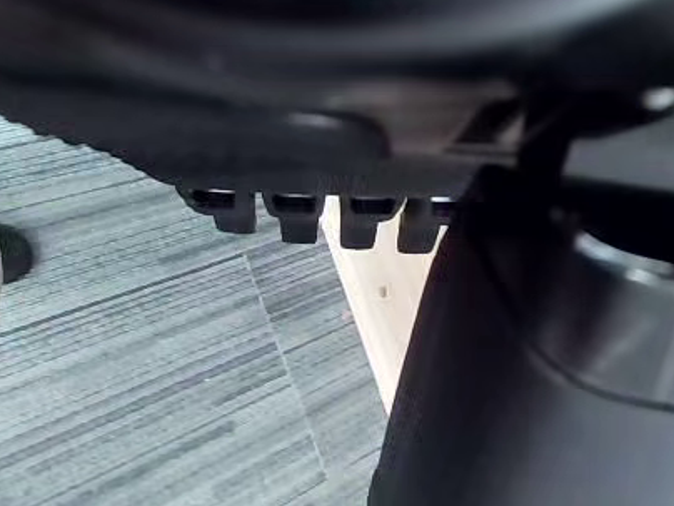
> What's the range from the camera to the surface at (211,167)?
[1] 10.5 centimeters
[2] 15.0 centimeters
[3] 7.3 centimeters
[3]
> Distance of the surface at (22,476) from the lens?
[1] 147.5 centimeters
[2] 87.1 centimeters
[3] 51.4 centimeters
[3]
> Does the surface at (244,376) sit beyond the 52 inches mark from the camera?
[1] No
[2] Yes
[1]
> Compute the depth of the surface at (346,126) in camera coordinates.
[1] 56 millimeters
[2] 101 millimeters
[1]
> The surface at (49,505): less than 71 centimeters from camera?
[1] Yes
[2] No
[1]
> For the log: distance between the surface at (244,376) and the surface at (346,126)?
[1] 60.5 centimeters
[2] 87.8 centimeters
[1]
